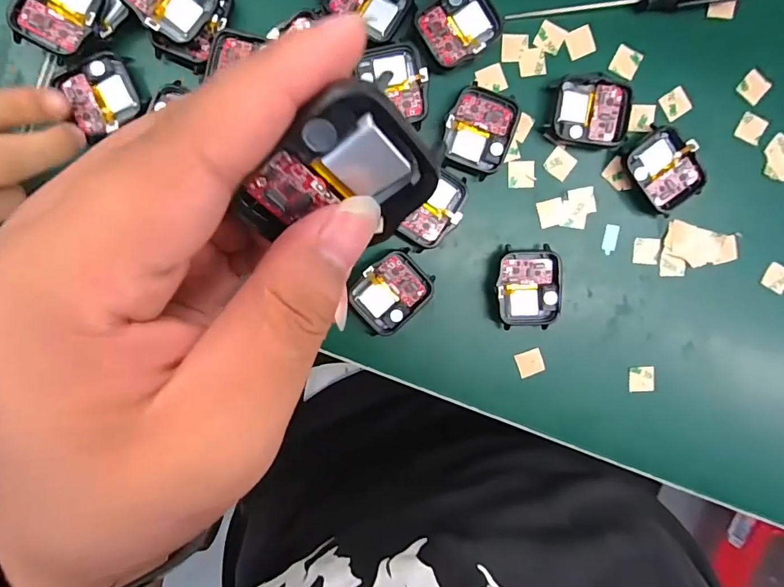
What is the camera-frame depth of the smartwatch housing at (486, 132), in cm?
25.1
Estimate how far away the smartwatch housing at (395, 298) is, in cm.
26.1
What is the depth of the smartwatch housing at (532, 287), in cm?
25.9
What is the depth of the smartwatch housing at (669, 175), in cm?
25.5
